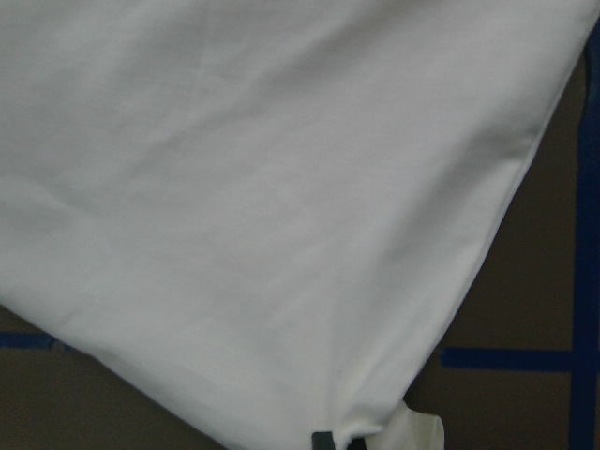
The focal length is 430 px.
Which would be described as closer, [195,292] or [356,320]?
[356,320]

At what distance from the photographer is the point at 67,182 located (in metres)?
0.221

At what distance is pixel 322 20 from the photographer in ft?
0.594

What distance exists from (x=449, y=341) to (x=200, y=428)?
11.4cm

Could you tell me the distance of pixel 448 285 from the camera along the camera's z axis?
17.0 centimetres

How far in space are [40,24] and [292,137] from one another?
14.0 centimetres

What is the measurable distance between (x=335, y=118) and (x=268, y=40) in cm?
4.4

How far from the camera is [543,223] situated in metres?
0.173

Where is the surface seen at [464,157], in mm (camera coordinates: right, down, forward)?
(64, -26, 170)

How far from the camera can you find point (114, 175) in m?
0.213

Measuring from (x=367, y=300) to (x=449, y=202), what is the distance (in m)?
0.051

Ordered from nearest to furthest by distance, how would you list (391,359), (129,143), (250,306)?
(391,359)
(250,306)
(129,143)

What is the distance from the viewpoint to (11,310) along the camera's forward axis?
224 millimetres

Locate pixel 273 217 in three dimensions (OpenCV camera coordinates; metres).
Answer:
(-0.012, -0.003, 0.191)

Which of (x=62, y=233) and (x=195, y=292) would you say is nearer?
(x=195, y=292)

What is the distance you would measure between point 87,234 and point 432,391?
180mm

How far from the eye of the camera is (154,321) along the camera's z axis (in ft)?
0.656

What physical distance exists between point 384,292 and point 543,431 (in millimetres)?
92

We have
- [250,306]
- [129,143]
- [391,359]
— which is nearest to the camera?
[391,359]

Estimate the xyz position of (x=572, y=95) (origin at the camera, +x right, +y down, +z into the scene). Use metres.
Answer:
(0.104, -0.049, 0.166)

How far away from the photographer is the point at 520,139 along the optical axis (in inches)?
6.68

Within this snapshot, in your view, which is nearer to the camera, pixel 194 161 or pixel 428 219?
pixel 428 219

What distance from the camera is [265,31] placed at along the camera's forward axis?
18.7cm
